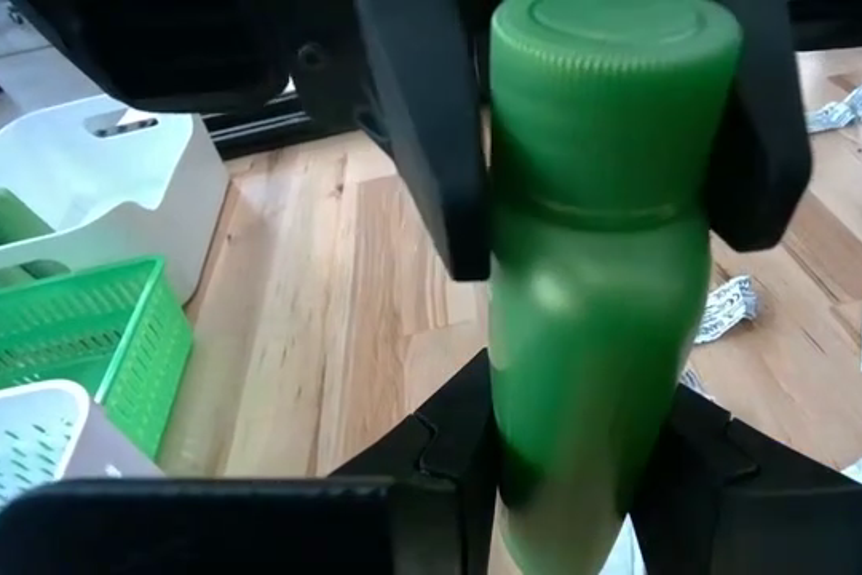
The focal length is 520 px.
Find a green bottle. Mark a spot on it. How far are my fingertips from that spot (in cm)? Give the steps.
Where the fingertips would meet: at (556, 382), depth: about 11.0 cm
Green bottle: at (613, 69), depth: about 4.3 cm
Forward = object depth - fingertip depth = 4.3 - 11.0 = -6.7 cm
Right of the fingertips: about -0.1 cm
Down from the fingertips: about -3.8 cm
Total distance = sqrt(forward^2 + right^2 + down^2) = sqrt((-6.7)^2 + (-0.1)^2 + (-3.8)^2) = 7.7 cm
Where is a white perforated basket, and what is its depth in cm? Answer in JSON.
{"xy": [82, 452], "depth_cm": 16.8}
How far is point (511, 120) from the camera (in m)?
0.050
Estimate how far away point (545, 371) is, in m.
0.061
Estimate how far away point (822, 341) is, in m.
0.250
